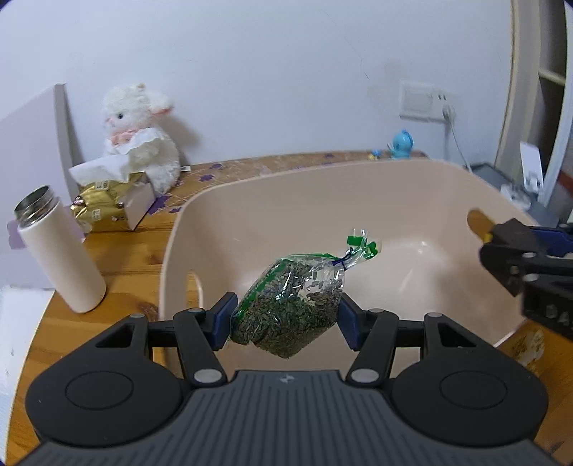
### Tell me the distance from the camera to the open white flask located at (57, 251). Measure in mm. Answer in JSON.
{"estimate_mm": 205}

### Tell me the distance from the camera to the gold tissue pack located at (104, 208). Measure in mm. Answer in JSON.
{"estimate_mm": 366}

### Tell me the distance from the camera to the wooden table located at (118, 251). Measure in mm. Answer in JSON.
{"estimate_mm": 350}

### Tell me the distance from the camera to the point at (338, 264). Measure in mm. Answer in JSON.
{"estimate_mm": 137}

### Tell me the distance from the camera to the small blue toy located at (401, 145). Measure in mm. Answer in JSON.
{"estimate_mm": 520}

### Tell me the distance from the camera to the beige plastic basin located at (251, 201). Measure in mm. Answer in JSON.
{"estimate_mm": 245}

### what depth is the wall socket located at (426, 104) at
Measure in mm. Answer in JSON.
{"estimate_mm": 533}

